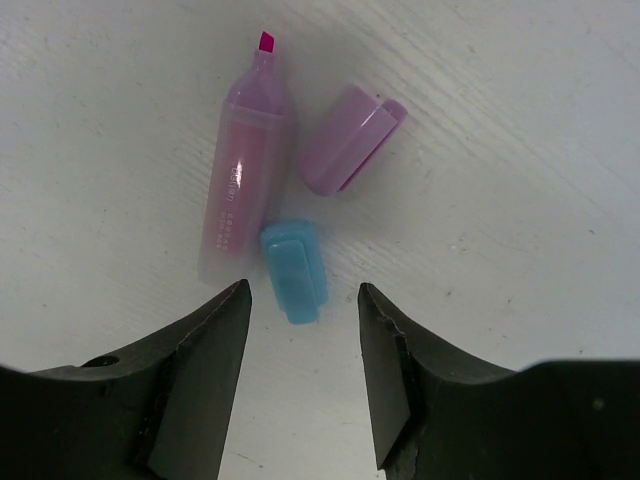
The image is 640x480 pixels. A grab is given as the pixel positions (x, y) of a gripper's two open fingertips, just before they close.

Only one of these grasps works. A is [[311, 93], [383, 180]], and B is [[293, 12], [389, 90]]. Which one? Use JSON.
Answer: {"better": "A", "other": "finger_hits_object"}

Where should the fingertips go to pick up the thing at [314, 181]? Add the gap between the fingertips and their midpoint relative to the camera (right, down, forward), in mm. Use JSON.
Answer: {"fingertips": [[305, 101], [389, 174]], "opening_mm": 44, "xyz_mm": [11, -42, 155]}

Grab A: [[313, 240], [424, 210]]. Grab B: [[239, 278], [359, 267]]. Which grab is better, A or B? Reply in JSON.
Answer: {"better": "B", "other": "finger_hits_object"}

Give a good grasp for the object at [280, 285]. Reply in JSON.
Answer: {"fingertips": [[245, 275], [351, 250]]}

